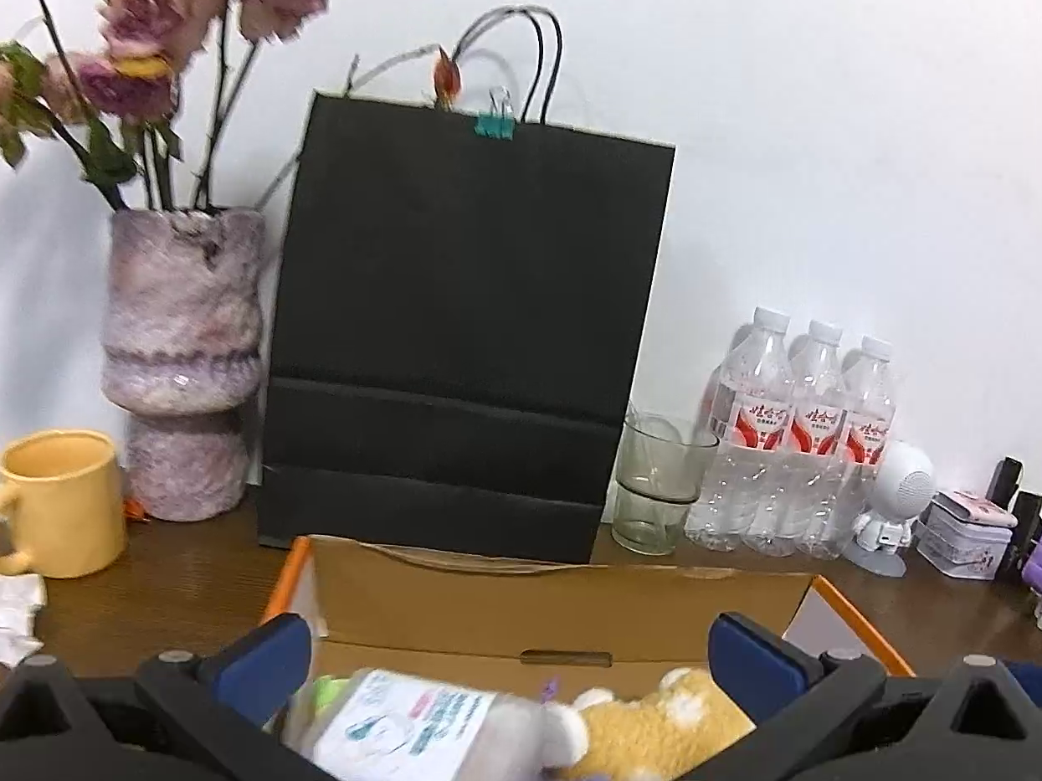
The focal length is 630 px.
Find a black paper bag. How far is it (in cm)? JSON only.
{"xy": [464, 323], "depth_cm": 41.9}
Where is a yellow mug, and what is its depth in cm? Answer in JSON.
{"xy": [59, 503], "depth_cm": 33.2}
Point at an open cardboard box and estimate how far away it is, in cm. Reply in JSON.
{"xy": [556, 599], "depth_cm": 36.8}
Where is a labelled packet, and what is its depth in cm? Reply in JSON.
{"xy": [414, 733], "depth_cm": 22.3}
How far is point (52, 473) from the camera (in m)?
0.386
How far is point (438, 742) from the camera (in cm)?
21.8
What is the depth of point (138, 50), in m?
0.243
